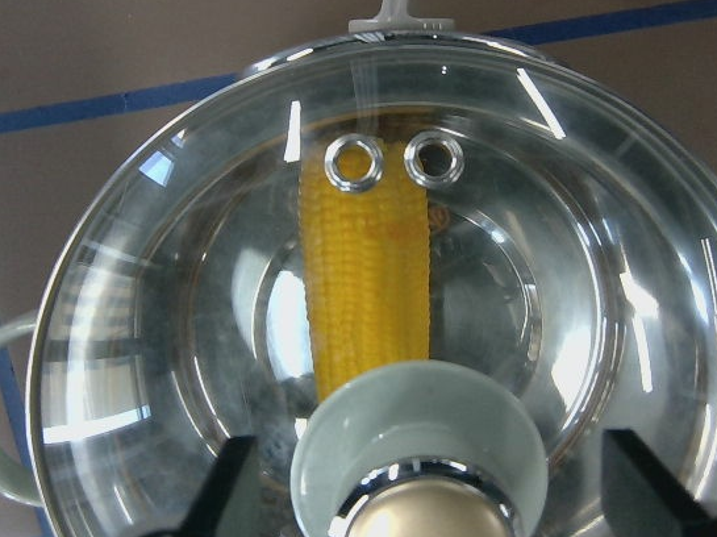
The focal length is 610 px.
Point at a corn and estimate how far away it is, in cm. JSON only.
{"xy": [365, 240], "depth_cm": 22.3}
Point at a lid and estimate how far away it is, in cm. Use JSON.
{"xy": [391, 196], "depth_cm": 21.8}
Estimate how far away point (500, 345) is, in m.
0.281
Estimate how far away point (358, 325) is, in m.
0.227
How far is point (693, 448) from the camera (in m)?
0.211
